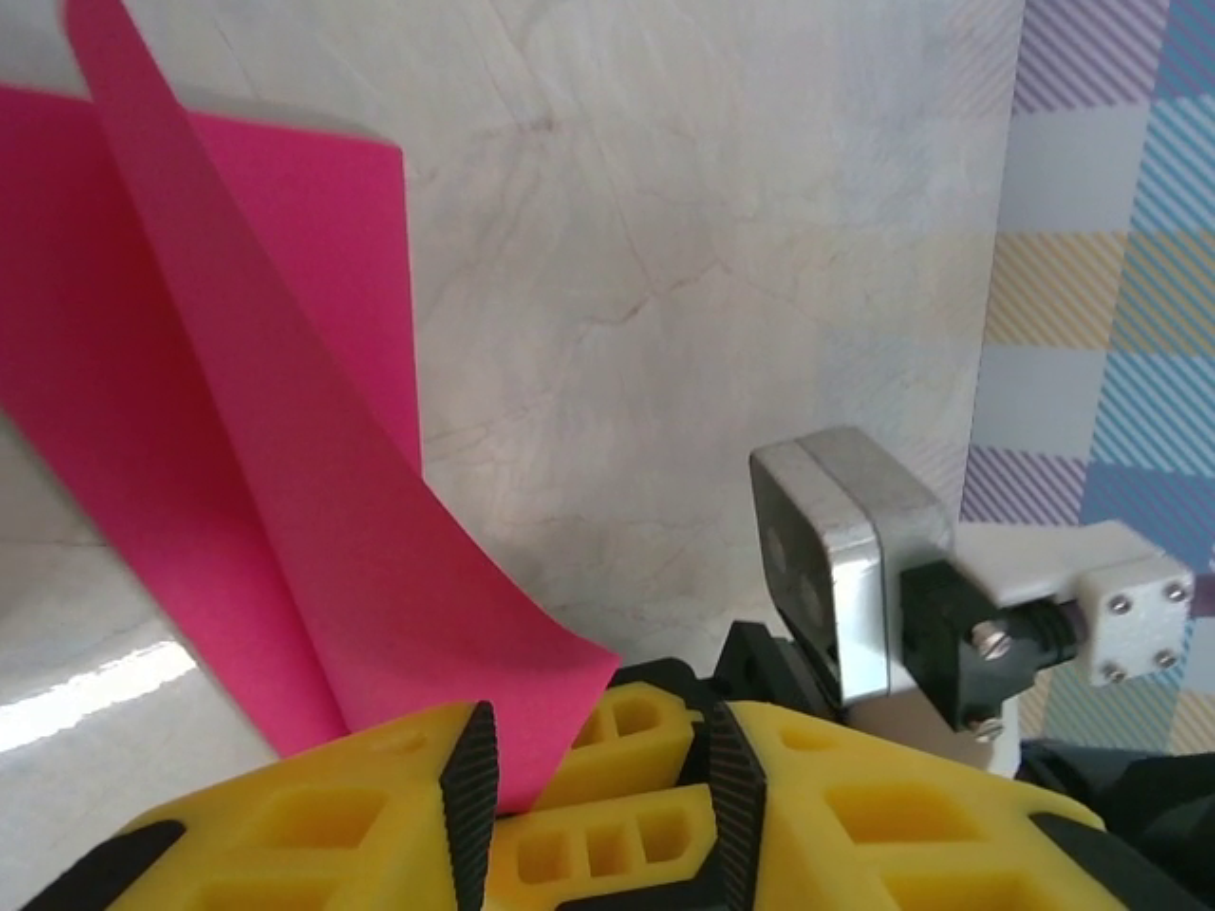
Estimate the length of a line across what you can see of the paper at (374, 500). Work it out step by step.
True size ≈ 12.9 cm
Endpoints: (58, 101), (567, 743)
Apparent size = √((567 - 58)² + (743 - 101)²) = 819 px
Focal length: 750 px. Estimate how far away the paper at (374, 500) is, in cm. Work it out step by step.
Depth = focal length · true size / apparent size = 750 · 12.9 / 819 = 11.8 cm
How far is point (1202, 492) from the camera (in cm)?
53.6
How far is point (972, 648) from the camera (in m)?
0.113
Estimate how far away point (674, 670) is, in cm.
18.0
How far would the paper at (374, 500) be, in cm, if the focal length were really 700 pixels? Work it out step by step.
Depth = focal length · true size / apparent size = 700 · 12.9 / 819 = 11.0 cm
